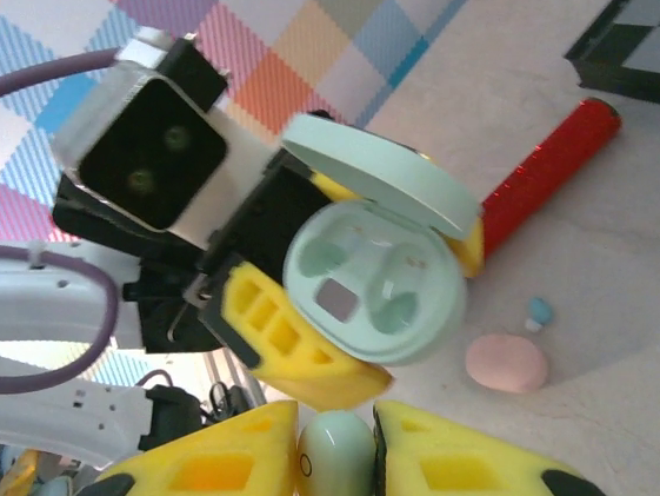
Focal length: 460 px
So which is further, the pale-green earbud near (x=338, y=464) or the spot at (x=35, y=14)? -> Between the spot at (x=35, y=14) and the pale-green earbud near (x=338, y=464), the one that lies farther from the camera is the spot at (x=35, y=14).
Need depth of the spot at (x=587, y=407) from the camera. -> The image puts the spot at (x=587, y=407) at a depth of 31.6 cm.
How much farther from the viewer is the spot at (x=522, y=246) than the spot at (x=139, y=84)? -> From the camera, the spot at (x=522, y=246) is more distant than the spot at (x=139, y=84) by 27.5 cm.
